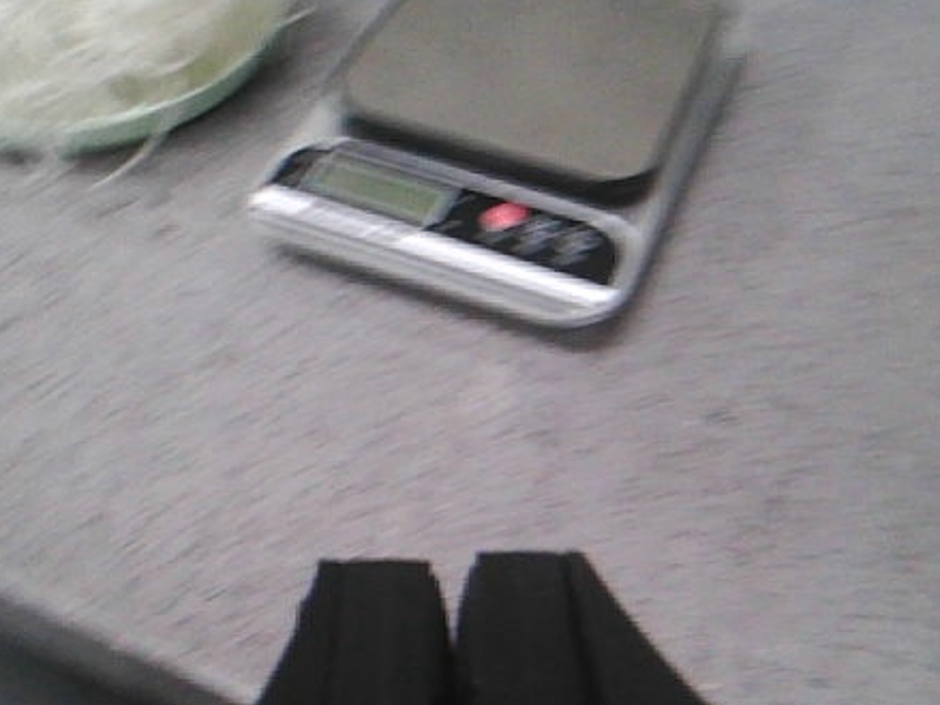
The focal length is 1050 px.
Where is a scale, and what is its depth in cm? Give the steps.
Pixel: (493, 155)
Edges: (342, 65), (687, 174)
Apparent span = √((687 − 342)² + (174 − 65)²) = 362 px
Physical span ≈ 14.6 cm
Distance = focal length × physical span ÷ apparent span = 1050 × 14.6 ÷ 362 = 42.3 cm
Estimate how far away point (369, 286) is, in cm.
40.1
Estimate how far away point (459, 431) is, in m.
0.357
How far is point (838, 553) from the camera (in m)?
0.329
